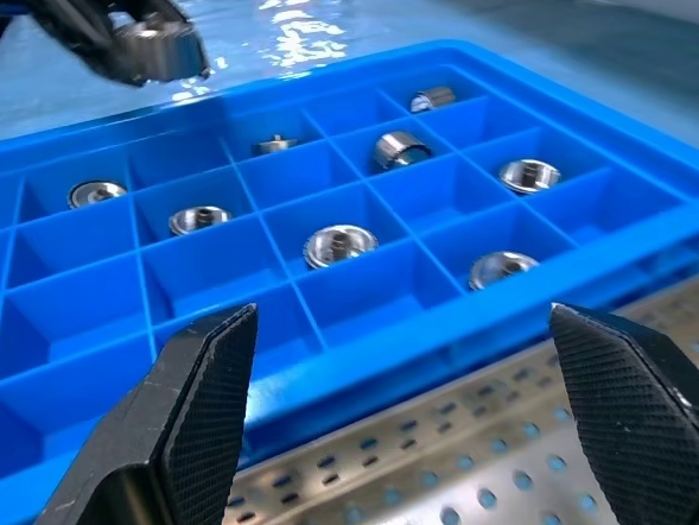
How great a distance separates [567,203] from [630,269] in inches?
2.25

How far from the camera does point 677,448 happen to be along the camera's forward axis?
6.3 centimetres

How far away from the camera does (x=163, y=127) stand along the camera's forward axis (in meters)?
0.264

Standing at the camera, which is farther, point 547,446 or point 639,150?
point 639,150

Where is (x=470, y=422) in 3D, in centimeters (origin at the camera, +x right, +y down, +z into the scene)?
(4.3, 5.7, 16.4)

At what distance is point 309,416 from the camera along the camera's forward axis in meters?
0.133

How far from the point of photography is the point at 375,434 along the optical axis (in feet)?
0.487

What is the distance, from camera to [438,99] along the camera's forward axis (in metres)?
0.297

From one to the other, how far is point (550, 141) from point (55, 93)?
1.504 ft

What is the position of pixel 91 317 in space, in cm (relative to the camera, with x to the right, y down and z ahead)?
(-11.2, 2.4, 20.1)

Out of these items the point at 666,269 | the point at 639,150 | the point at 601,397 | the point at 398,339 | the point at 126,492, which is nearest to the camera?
the point at 126,492

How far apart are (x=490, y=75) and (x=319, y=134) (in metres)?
0.112

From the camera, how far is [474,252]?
210 mm

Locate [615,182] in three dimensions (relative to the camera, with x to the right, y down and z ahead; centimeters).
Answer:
(12.3, -3.7, 21.6)

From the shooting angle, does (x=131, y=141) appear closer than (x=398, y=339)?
No

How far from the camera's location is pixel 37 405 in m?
0.157

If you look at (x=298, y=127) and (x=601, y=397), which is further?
(x=298, y=127)

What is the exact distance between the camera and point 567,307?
9.7 cm

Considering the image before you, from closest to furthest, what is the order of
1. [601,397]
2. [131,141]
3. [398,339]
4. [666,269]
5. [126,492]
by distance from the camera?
[126,492] < [601,397] < [398,339] < [666,269] < [131,141]

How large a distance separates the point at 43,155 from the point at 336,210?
0.528 feet

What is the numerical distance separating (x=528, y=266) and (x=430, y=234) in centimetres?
4.2

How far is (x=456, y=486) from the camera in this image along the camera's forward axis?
0.498ft

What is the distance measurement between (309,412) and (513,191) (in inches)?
6.28
